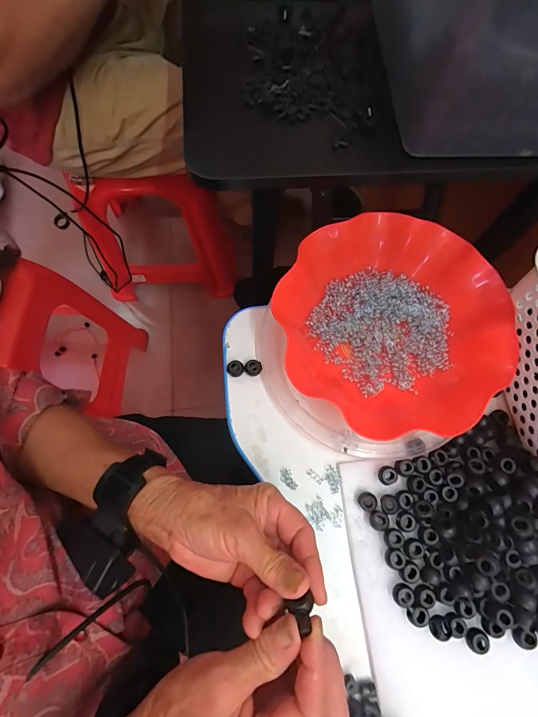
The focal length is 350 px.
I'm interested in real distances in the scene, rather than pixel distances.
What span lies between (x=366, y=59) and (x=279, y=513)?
1.561 ft

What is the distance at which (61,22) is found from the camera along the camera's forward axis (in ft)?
1.469

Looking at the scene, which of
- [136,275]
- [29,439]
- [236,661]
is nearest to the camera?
[236,661]

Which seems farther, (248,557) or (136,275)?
(136,275)

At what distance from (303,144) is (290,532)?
0.355m

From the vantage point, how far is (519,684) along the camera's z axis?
29.1 cm

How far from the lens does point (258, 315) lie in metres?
0.390

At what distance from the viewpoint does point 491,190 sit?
46.4 cm

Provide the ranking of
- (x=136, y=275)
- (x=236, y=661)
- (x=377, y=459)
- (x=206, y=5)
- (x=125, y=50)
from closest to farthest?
(x=236, y=661) → (x=377, y=459) → (x=206, y=5) → (x=125, y=50) → (x=136, y=275)

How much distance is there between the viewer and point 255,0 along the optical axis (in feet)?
1.306

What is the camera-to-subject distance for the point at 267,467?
345 mm

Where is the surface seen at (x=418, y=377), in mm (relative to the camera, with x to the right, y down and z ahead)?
(159, 20, 369)

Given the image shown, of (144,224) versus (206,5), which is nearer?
(206,5)

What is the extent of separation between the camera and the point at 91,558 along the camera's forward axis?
0.262 meters

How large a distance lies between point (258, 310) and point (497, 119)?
0.907 feet

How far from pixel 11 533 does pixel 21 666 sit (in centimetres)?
9.0

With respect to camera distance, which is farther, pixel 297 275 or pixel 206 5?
pixel 206 5

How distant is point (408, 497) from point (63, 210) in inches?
33.17

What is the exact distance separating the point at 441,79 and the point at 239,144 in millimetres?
180

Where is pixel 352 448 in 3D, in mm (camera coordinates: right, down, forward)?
(84, 91, 348)

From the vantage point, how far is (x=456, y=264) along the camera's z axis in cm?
36.1

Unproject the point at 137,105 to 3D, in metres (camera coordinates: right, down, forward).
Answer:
(-0.208, -0.401, 0.547)

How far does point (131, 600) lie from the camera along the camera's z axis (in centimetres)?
35.0
